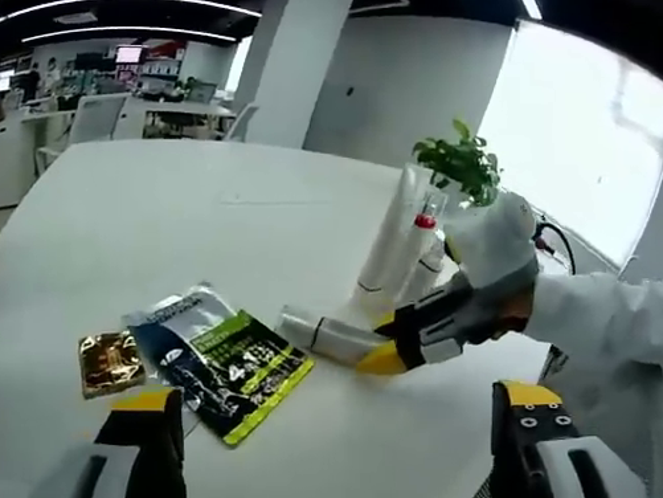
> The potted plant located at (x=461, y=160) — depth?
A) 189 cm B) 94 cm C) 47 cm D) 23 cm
B)
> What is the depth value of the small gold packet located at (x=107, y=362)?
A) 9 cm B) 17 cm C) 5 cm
B)
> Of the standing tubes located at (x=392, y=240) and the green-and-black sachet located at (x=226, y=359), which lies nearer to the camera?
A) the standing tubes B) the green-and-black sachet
B)
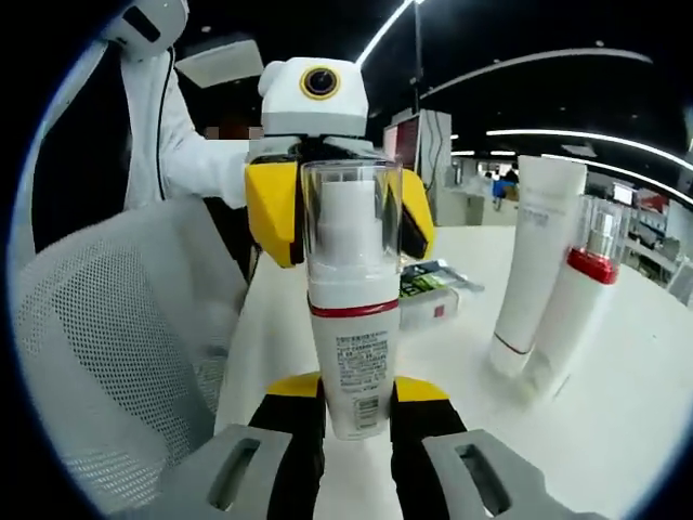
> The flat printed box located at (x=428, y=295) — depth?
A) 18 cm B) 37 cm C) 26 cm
C)
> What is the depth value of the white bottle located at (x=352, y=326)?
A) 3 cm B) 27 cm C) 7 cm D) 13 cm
C)
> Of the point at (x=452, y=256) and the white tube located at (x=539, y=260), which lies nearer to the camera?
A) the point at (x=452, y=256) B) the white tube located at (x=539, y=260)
B)
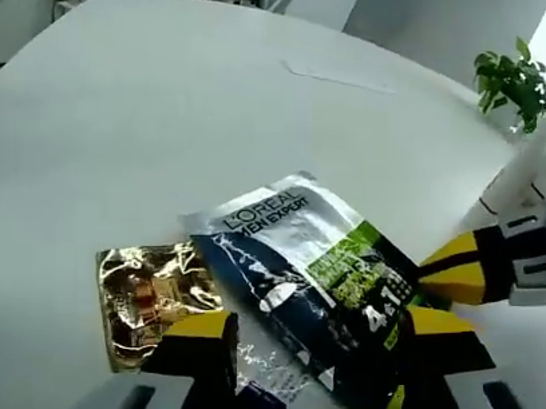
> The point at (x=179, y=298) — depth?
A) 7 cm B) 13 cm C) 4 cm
B)
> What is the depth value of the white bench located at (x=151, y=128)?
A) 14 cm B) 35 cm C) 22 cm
C)
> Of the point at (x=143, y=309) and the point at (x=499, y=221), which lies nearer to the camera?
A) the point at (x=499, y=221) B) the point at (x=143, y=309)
B)
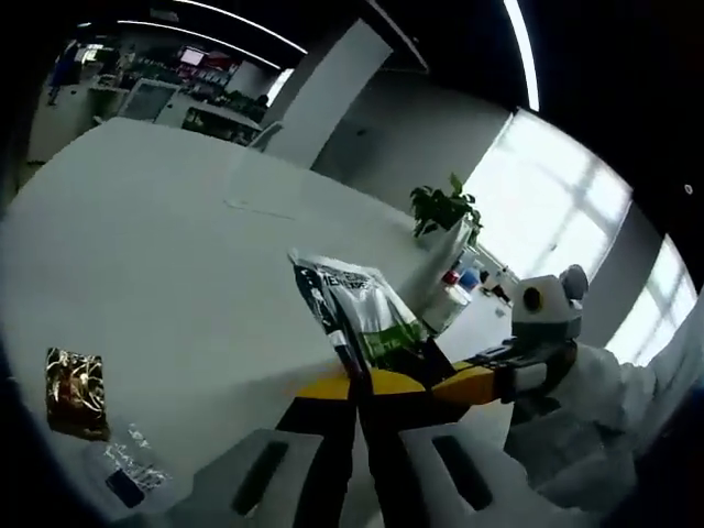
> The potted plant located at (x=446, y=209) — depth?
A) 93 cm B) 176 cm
A)
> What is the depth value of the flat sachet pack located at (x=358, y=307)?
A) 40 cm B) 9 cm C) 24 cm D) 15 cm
D)
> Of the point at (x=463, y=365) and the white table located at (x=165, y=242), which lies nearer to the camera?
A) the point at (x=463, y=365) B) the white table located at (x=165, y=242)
A)
